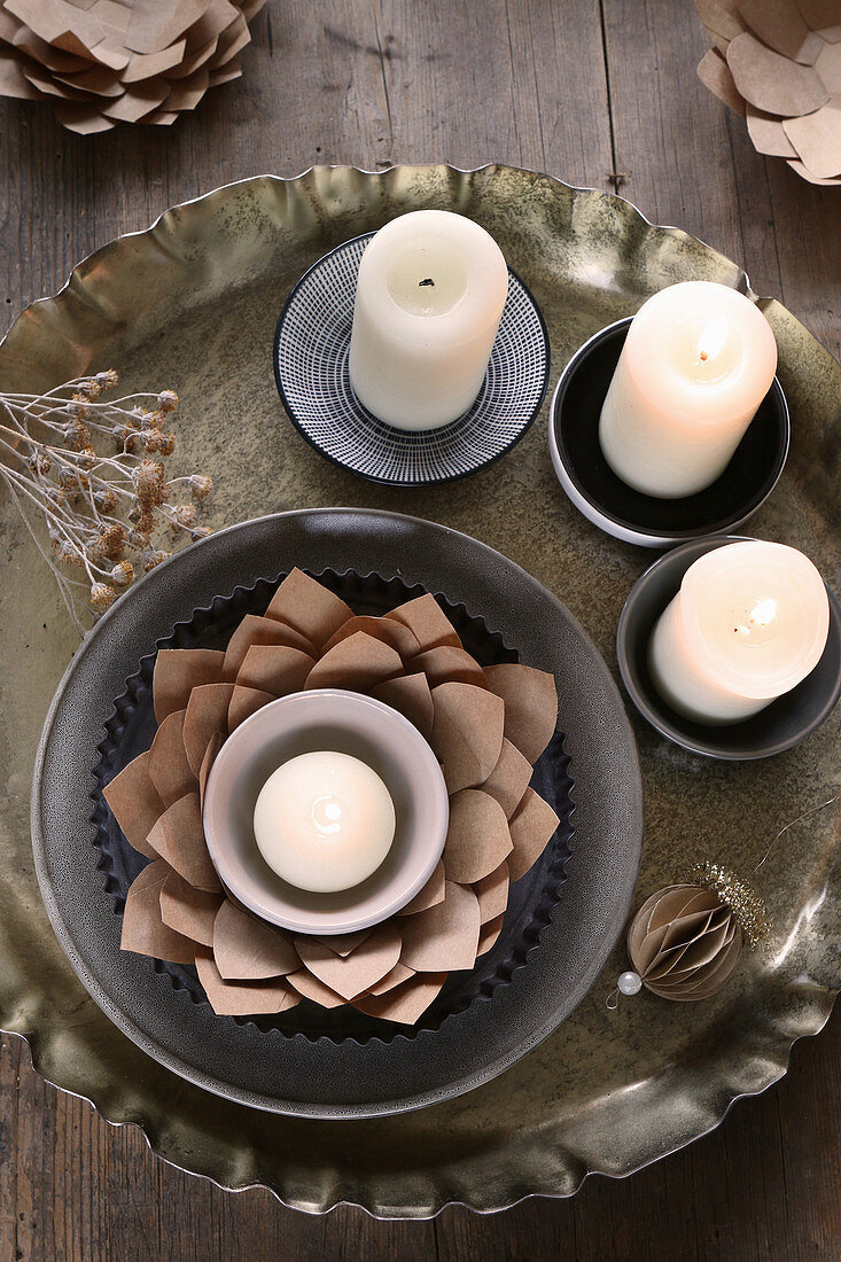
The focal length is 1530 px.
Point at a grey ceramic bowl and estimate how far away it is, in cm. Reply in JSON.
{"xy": [339, 735], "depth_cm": 61.3}
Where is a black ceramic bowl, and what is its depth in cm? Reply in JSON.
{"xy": [645, 507], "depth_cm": 72.6}
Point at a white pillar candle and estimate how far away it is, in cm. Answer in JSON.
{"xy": [426, 317], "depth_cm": 65.6}
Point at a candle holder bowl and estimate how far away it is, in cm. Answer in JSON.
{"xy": [373, 437], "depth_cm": 72.1}
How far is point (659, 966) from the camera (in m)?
0.695
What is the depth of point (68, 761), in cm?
66.3
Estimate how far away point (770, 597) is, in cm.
66.3
